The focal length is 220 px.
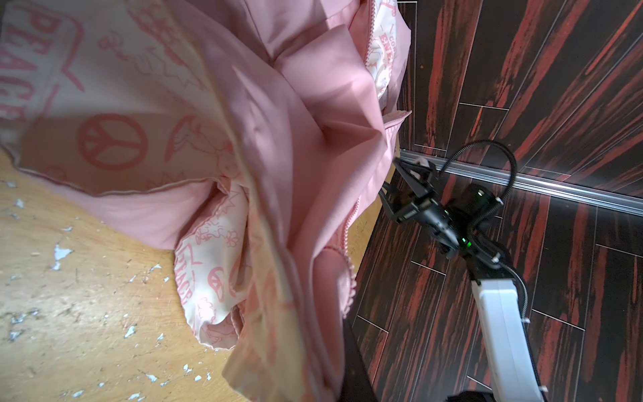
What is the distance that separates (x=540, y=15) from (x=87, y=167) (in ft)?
1.933

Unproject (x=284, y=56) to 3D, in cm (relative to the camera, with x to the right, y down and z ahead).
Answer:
(-3.2, -9.4, 15.3)

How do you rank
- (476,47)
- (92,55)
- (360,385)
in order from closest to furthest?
1. (360,385)
2. (92,55)
3. (476,47)

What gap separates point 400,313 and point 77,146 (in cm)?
78.8

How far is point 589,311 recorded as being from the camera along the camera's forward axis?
1.944 ft

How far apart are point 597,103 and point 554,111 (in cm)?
6.3

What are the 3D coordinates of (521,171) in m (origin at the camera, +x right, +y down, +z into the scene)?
(0.601, -0.100, 0.715)

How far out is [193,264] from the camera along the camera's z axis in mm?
164

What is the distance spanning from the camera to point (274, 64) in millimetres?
153

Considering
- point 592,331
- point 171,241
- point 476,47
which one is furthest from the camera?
point 592,331

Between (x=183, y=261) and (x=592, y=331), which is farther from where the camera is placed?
(x=592, y=331)

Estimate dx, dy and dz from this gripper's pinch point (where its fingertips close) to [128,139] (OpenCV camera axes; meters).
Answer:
(-0.103, -0.083, 0.021)

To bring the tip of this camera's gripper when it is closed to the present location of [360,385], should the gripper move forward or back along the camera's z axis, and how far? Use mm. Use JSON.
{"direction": "back", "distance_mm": 29}

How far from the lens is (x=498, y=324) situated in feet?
1.224

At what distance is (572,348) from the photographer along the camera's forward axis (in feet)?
1.897

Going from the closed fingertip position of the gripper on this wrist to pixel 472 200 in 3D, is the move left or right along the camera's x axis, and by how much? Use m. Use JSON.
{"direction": "right", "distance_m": 0.269}

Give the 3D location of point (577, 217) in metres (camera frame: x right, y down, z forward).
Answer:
(0.730, 0.032, 0.671)

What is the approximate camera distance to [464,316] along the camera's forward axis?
2.206 feet

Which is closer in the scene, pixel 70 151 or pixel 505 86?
pixel 70 151

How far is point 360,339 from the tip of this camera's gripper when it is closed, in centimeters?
74.0

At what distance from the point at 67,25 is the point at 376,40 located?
0.196 meters

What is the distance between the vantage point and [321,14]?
0.527ft

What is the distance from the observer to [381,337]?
0.719 m

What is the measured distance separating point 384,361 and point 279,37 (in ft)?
2.633

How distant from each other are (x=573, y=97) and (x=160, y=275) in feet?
2.371

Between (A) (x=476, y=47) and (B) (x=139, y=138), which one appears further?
(A) (x=476, y=47)

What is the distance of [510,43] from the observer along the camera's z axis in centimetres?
41.8
